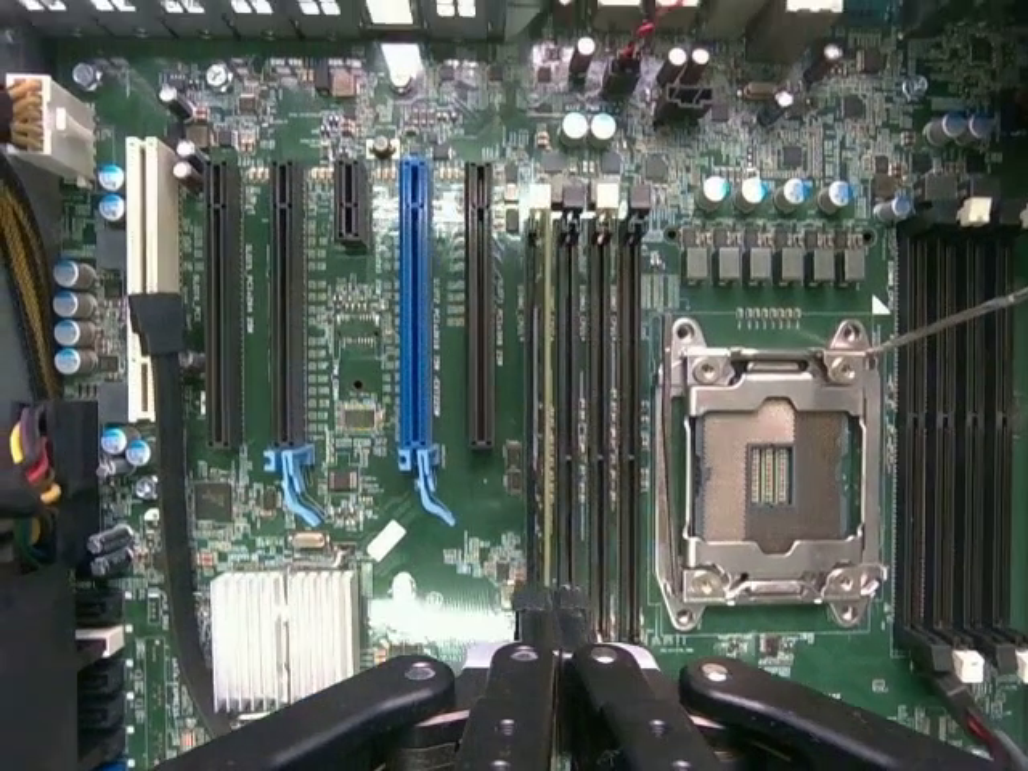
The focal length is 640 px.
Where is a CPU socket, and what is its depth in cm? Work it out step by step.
Pixel: (768, 466)
Edges: (768, 350), (770, 603)
Apparent size = √((770 - 768)² + (603 - 350)²) = 253 px
Actual size ≈ 8.3 cm
Depth = focal length · actual size / apparent size = 640 · 8.3 / 253 = 21.0 cm
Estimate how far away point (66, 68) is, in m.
0.201
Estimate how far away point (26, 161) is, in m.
0.185
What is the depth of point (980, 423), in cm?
21.0
